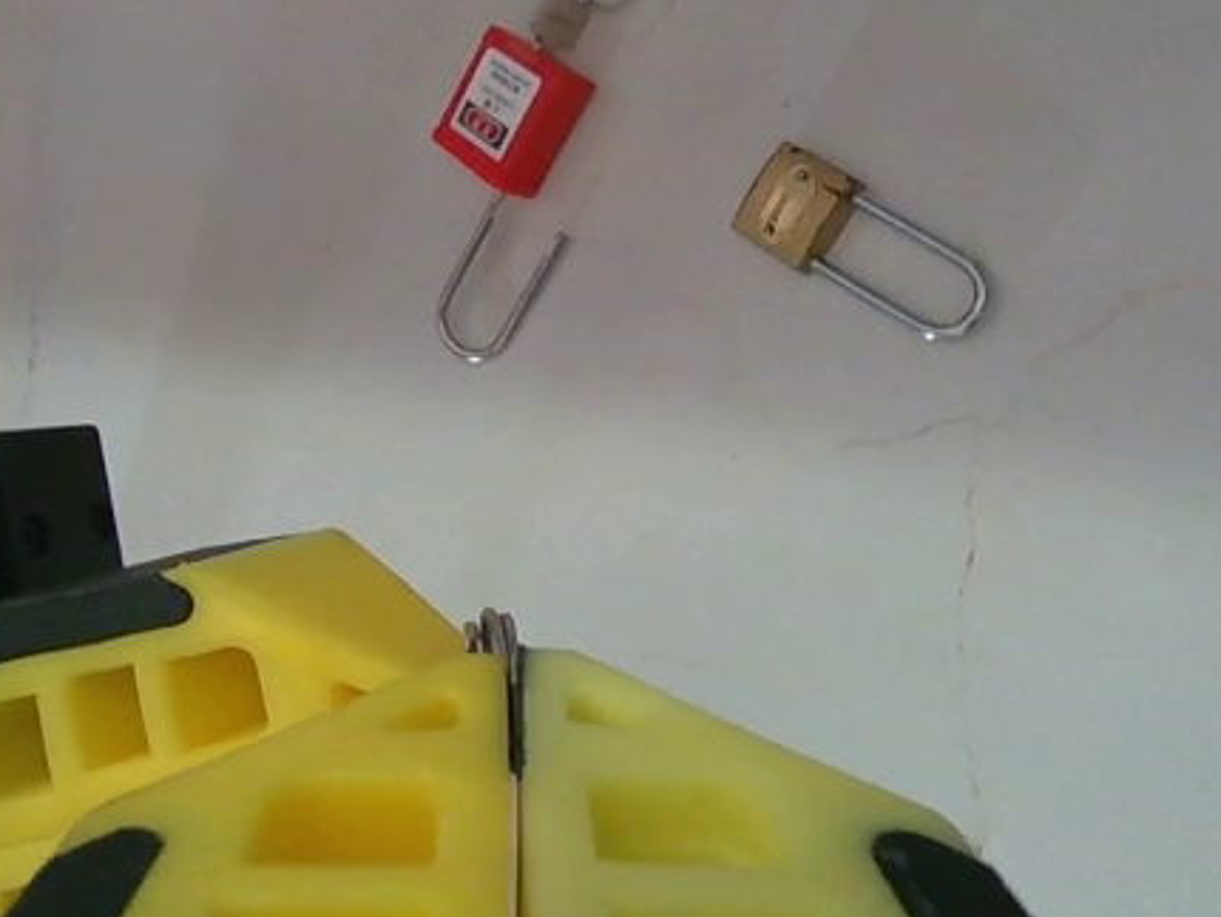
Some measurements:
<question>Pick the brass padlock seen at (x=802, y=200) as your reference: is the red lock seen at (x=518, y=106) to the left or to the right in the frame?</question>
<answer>Left</answer>
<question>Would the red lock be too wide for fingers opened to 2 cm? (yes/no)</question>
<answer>Yes</answer>
